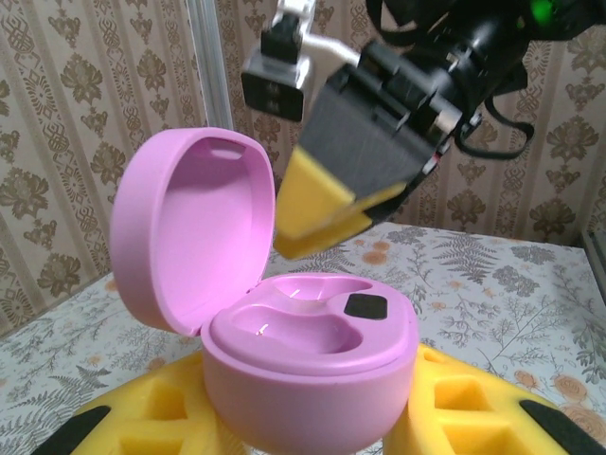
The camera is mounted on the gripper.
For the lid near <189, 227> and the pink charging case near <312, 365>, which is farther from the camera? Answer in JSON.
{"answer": "lid"}
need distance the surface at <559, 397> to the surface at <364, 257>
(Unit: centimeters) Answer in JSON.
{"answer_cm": 31.5}
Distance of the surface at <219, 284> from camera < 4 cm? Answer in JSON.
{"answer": false}
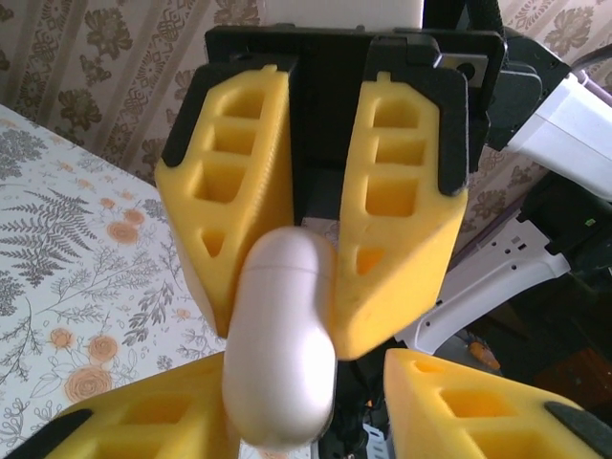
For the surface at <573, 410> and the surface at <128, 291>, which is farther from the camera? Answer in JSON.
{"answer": "surface at <128, 291>"}
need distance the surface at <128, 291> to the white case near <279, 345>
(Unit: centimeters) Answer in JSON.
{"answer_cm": 43.8}
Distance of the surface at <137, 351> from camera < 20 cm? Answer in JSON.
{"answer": false}
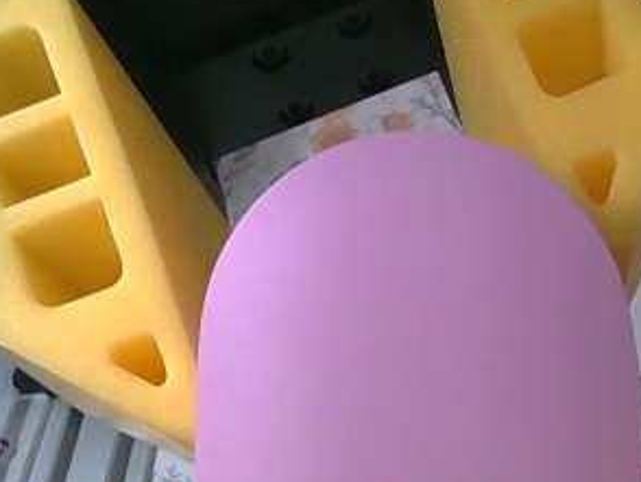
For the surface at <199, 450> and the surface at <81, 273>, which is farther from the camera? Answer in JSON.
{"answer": "surface at <81, 273>"}
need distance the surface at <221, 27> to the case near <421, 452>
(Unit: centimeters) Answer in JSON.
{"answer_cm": 9.2}
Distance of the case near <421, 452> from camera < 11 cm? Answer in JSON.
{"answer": true}
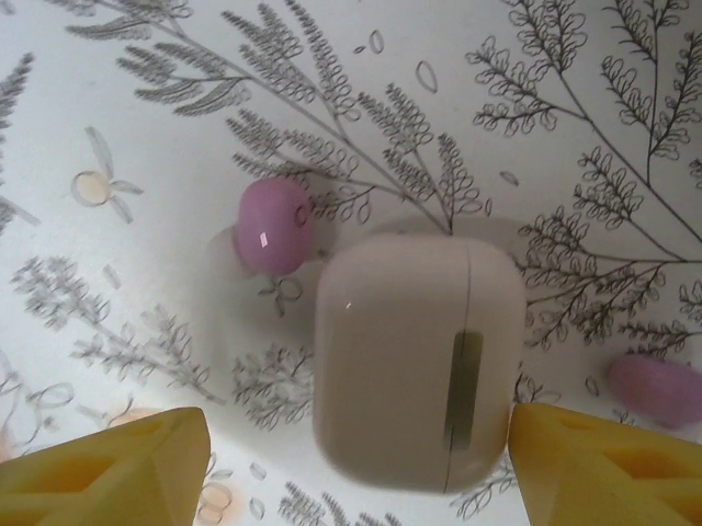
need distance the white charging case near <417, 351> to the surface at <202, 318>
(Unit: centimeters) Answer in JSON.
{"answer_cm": 5.5}
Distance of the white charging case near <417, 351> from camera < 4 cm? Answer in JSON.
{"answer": false}
